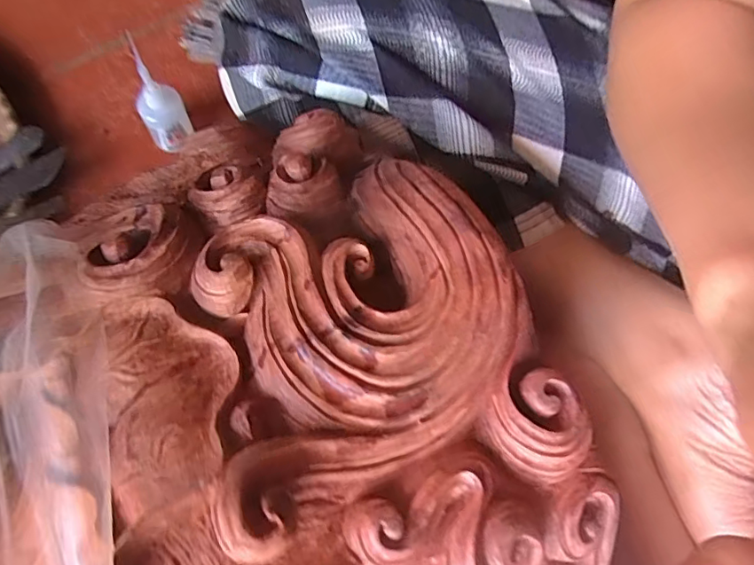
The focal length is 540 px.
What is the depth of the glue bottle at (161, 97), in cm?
43.8
